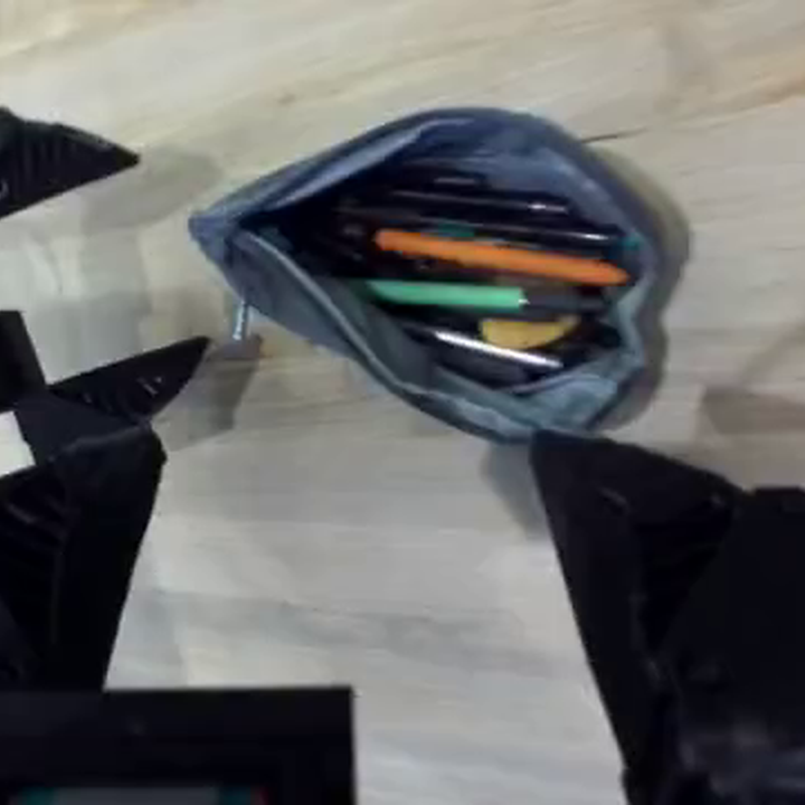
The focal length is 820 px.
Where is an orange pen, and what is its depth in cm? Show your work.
Position in the image: (481, 256)
Edges: (374, 240), (628, 277)
Size in pixels = √((628 − 374)² + (277 − 240)²) = 257 px
Physical size ≈ 11.6 cm
Depth = focal length × physical size / size in pixels = 820 × 11.6 / 257 = 37.0 cm
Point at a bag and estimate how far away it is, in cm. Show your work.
Position in the image: (506, 146)
Edges: (307, 159), (647, 365)
Size in pixels = √((647 − 307)² + (365 − 159)²) = 398 px
Physical size ≈ 16.3 cm
Depth = focal length × physical size / size in pixels = 820 × 16.3 / 398 = 33.6 cm
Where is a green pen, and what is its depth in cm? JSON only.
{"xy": [432, 294], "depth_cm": 37.1}
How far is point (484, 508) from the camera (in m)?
0.400
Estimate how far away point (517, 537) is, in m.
0.392
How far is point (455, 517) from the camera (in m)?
0.408
